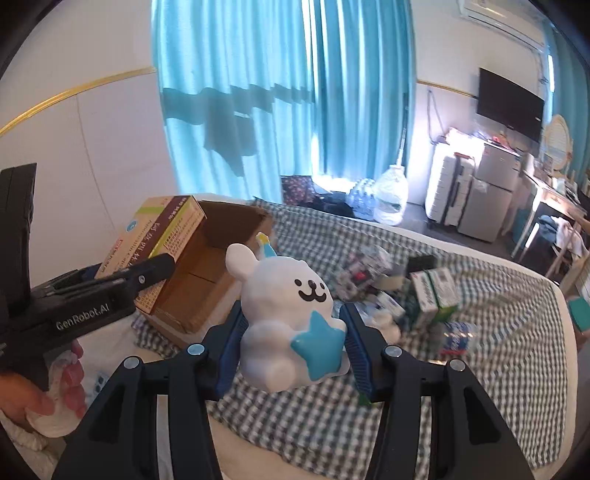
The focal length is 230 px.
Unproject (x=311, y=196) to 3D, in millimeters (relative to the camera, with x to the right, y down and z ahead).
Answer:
(133, -440, 1917)

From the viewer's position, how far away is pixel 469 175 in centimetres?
124.3

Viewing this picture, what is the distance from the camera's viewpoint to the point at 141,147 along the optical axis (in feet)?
2.019

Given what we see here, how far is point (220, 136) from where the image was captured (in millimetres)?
1000

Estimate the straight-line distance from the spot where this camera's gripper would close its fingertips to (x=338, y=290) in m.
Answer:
0.314

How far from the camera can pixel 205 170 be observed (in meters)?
1.024

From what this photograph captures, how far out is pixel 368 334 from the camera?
0.281 feet

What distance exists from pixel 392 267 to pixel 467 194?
154.1 centimetres

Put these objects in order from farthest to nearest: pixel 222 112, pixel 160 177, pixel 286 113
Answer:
pixel 286 113, pixel 222 112, pixel 160 177

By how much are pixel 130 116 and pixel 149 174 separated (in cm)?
23.9

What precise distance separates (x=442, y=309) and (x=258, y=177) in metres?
1.332

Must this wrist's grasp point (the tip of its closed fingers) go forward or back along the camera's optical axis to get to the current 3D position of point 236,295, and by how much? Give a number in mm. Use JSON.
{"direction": "forward", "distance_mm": 225}

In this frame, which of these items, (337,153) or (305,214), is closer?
(305,214)

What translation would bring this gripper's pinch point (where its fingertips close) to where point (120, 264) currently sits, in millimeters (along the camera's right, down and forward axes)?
(-142, -23, 14)

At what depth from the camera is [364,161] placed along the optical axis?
81.08 inches

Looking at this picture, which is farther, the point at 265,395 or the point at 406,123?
the point at 406,123

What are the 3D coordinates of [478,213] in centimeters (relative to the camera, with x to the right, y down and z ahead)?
(145.6, -27.3, 135.8)

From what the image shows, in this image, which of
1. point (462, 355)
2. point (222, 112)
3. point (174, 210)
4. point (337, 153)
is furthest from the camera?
point (337, 153)

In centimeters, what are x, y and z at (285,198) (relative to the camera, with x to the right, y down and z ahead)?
(-8.2, -39.0, 179.3)

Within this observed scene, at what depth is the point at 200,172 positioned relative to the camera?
39.71 inches

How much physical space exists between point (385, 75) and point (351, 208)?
1.263 m

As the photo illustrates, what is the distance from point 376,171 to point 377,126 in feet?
1.472

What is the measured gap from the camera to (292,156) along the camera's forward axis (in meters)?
1.866

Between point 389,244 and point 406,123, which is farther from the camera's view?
point 406,123

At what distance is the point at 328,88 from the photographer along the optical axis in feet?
5.636

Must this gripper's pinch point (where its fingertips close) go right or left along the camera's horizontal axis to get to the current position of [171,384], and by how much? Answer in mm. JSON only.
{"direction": "left", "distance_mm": 39}

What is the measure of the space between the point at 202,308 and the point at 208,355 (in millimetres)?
233
